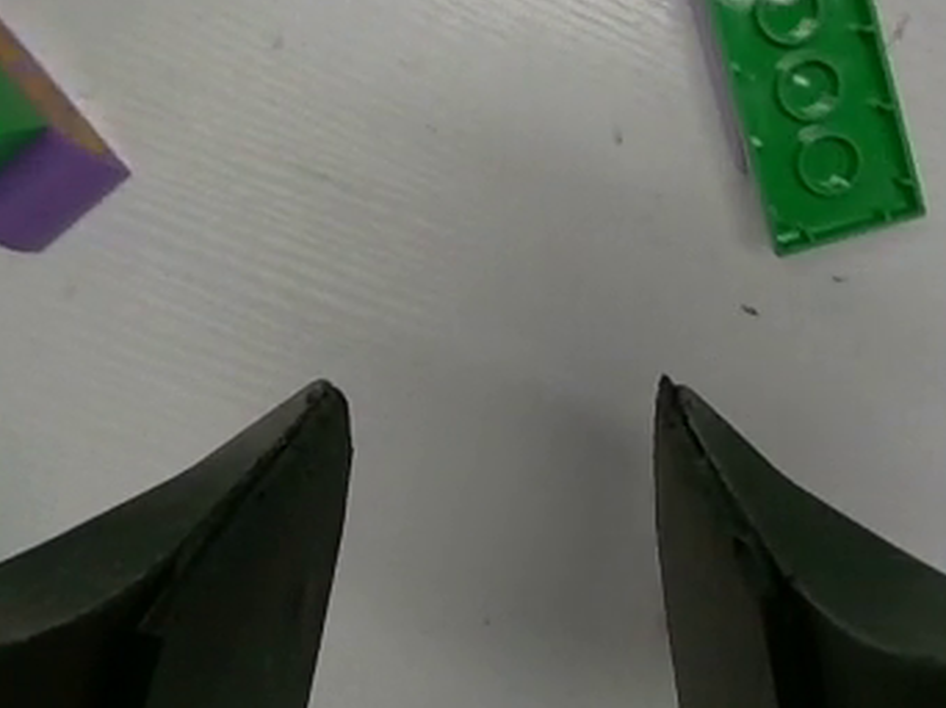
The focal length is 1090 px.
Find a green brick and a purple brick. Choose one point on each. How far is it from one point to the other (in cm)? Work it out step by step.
Green brick: pixel (795, 15), depth ~ 21.7 cm
Purple brick: pixel (67, 167), depth ~ 24.6 cm
Gap across the image ~ 16.1 cm
Depth gap = 24.6 - 21.7 = 2.9 cm
Distance = sqrt(gap across the image**2 + depth gap**2) = sqrt(16.1**2 + 2.9**2) = 16.4 cm
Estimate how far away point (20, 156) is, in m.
0.236
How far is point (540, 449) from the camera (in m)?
0.270
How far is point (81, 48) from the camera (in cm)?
25.3
